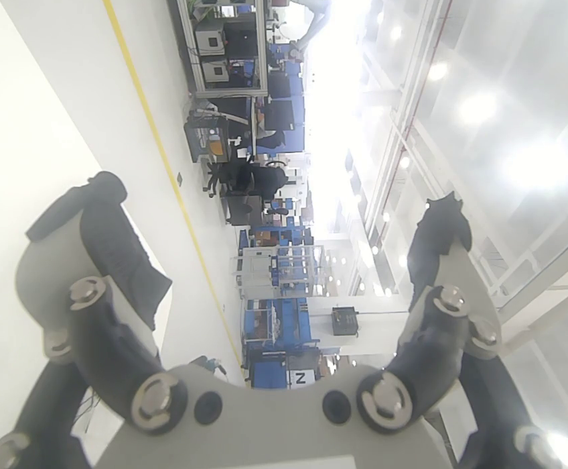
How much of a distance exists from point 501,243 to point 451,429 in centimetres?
351.5

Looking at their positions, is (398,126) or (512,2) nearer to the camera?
(512,2)

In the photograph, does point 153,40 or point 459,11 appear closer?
point 153,40

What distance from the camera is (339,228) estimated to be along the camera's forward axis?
8528mm

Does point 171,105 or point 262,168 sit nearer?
point 171,105

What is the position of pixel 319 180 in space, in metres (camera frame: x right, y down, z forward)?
(0.920, -1.489, 7.743)

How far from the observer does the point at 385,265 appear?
30.900ft

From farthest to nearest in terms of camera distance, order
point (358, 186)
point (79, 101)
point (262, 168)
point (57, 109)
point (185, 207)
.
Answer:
point (358, 186), point (262, 168), point (185, 207), point (79, 101), point (57, 109)

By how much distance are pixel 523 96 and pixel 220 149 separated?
209.83 inches

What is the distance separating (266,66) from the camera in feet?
10.154

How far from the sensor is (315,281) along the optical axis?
314.07 inches

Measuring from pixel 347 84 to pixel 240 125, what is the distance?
509.8 cm

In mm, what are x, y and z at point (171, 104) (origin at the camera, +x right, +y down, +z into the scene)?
(-1062, -1237, 2638)

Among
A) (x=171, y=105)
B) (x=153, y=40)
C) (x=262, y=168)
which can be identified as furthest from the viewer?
(x=262, y=168)

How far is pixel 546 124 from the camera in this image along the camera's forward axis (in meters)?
4.720

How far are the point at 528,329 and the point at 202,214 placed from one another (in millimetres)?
6942

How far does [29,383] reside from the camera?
0.424 m

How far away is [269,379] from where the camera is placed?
727.1 cm

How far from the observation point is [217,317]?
465.2cm

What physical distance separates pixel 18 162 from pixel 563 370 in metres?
8.243

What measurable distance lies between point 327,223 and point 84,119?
23.445 feet

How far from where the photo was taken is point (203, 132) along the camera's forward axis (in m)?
3.136

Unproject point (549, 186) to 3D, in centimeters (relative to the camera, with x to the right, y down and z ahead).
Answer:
(441.0, -84.4, 494.8)
